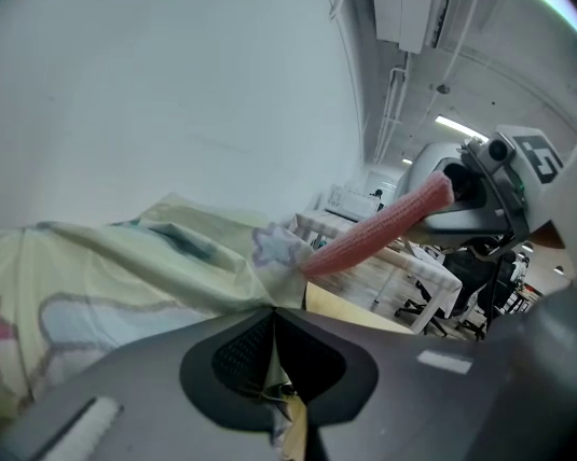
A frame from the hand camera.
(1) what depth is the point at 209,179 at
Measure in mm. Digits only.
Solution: 428
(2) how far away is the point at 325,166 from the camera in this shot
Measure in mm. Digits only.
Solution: 1337
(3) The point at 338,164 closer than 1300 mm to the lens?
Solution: no
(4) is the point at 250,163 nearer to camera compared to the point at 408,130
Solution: yes
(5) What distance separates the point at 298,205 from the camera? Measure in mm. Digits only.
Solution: 1124
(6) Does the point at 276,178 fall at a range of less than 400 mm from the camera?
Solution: no
